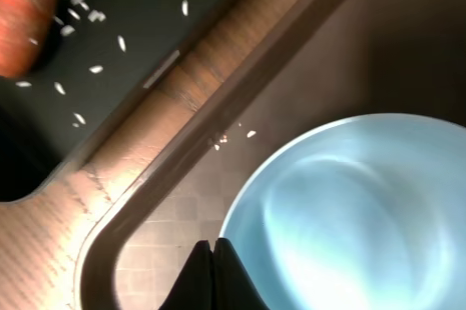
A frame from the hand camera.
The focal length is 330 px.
If the camera had to dodge the black tray located at (3, 136), which way should it dodge, left or right?
1: left
2: right
Answer: 2
Placing a thin print of this photo face down on a lightbox and looking down through the paper, which side would the carrot appear on: left or right?
1: right
2: left
Answer: 1
